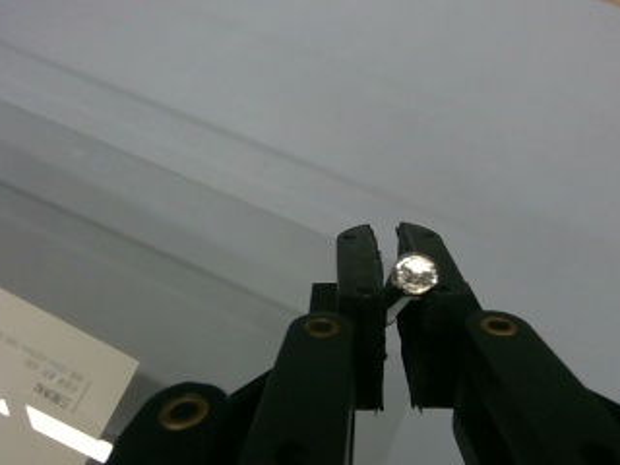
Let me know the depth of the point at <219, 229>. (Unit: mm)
214 mm
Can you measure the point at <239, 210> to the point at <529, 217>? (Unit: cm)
15.0 cm
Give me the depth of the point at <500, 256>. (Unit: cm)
20.2 cm
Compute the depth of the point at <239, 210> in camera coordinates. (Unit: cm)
21.7 cm
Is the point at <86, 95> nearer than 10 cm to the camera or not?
No
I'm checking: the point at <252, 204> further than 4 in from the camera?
Yes
